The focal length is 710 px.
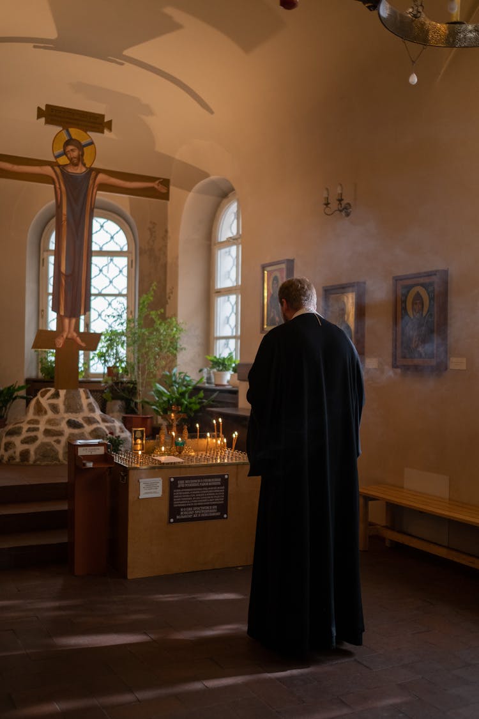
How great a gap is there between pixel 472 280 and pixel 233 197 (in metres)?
5.93

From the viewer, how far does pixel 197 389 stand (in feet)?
34.1

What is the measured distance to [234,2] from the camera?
22.6ft

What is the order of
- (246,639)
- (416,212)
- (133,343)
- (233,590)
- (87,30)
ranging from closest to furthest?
(246,639) < (233,590) < (416,212) < (87,30) < (133,343)

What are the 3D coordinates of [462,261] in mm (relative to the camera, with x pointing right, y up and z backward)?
(1773, 781, -5637)

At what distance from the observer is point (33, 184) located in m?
10.8

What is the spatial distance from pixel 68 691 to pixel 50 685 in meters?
0.11

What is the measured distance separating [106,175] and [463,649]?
585 centimetres

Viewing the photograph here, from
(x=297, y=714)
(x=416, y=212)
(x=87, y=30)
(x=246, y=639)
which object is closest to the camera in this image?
(x=297, y=714)

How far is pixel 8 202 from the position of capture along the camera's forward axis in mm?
10727

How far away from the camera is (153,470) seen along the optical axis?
16.6ft

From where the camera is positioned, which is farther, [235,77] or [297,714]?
[235,77]

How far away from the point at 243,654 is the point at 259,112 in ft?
21.3

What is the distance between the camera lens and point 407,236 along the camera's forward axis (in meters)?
6.20

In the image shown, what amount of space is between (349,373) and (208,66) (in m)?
5.62

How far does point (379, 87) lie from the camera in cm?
656

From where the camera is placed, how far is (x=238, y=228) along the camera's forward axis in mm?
10867

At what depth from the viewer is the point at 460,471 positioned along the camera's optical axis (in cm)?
568

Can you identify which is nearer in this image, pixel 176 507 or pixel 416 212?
pixel 176 507

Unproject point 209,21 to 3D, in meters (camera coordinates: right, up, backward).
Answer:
(-0.31, 3.46, -7.26)

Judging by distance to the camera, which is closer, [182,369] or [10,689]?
[10,689]

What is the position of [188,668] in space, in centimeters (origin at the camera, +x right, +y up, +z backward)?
(-25, -154, -354)

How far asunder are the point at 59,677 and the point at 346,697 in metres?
1.37
